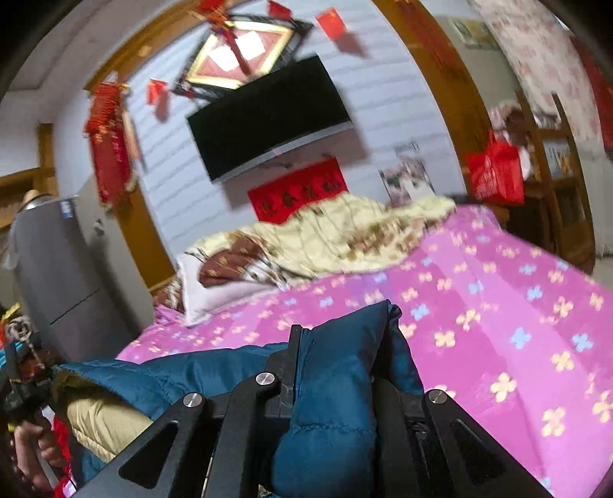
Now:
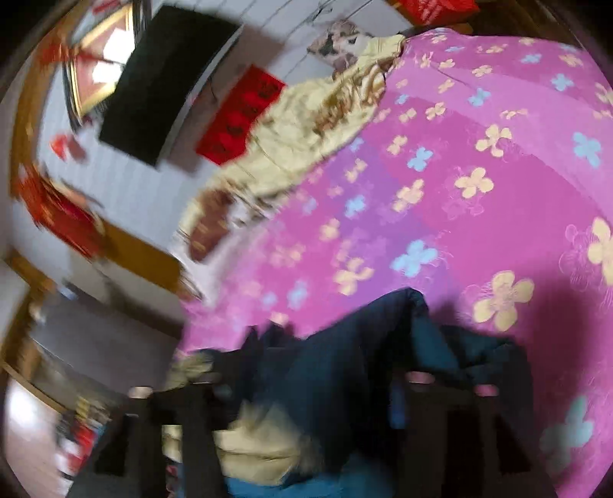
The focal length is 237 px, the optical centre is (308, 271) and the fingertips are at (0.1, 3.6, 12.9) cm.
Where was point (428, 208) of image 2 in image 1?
[413, 343]
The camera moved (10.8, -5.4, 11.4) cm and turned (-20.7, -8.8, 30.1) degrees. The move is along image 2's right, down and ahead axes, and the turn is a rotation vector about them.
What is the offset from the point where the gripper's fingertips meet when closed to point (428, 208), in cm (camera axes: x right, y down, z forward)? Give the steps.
Same point in image 1: (413, 343)
Lens distortion: too large to triangulate
Depth by eye ~ 20.2 cm
Right of the camera ~ 11.5 cm
Down from the camera ~ -6.1 cm
From the fingertips = (right, down, depth) - fingertips = (11.5, -6.1, 20.2) - (0.1, 3.6, 12.9) = (11.4, -9.7, 7.3) cm
Is that point where the fingertips would close? no
